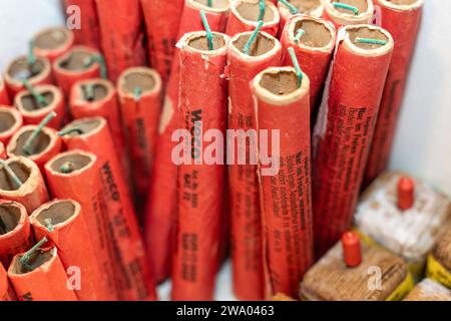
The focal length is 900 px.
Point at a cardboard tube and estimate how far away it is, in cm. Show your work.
Position in the image: (248, 173)
Endpoints: (246, 299), (248, 32)
Span in the image = sqrt((248 - 246)**2 + (299 - 32)**2) = 267 px
True span ~ 9.8 cm
Depth = focal length * true span / span in the image = 900 * 9.8 / 267 = 33.0 cm
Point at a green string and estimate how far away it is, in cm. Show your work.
Position in the image: (37, 132)
Endpoints: (24, 151), (53, 111)
Span in the image = sqrt((53 - 24)**2 + (151 - 111)**2) = 49 px
True span ~ 1.8 cm
Depth = focal length * true span / span in the image = 900 * 1.8 / 49 = 33.1 cm
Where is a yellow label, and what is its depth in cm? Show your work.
Position in the image: (402, 289)
Endpoints: (391, 300), (412, 278)
Span in the image = sqrt((412 - 391)**2 + (300 - 278)**2) = 30 px
True span ~ 1.1 cm
Depth = focal length * true span / span in the image = 900 * 1.1 / 30 = 33.0 cm
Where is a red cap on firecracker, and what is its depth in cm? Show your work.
Position in the image: (351, 249)
Endpoints: (349, 232), (353, 267)
Span in the image = sqrt((353 - 349)**2 + (267 - 232)**2) = 35 px
True span ~ 1.3 cm
Depth = focal length * true span / span in the image = 900 * 1.3 / 35 = 33.4 cm
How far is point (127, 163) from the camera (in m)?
0.38
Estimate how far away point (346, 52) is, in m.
0.29
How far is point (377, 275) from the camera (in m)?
0.33
